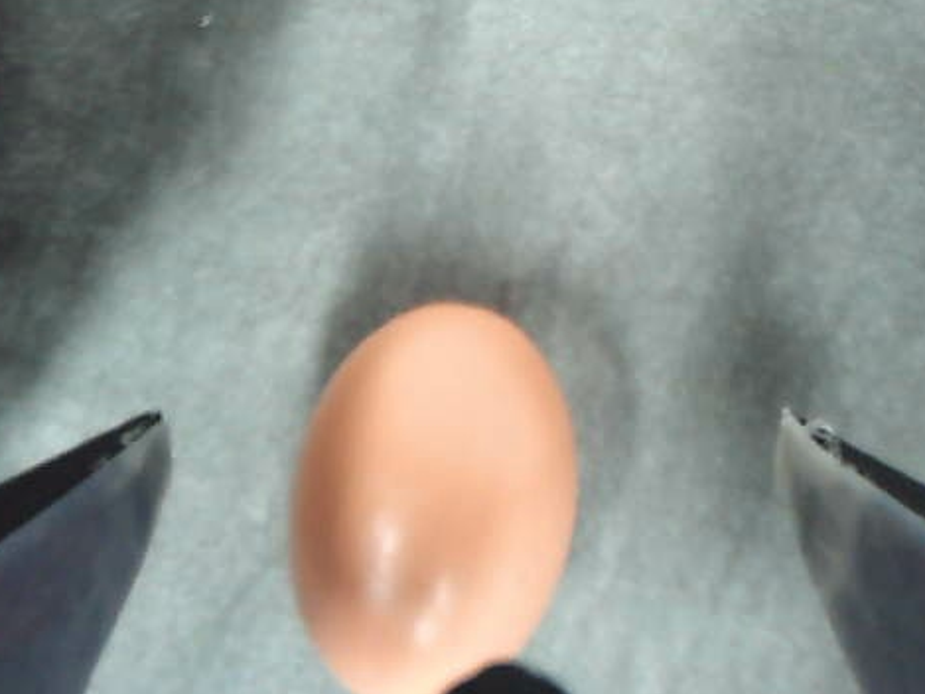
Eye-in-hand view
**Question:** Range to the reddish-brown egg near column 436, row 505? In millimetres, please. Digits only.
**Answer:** 124

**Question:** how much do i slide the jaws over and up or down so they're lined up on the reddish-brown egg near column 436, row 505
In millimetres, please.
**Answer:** left: 8, then down: 3

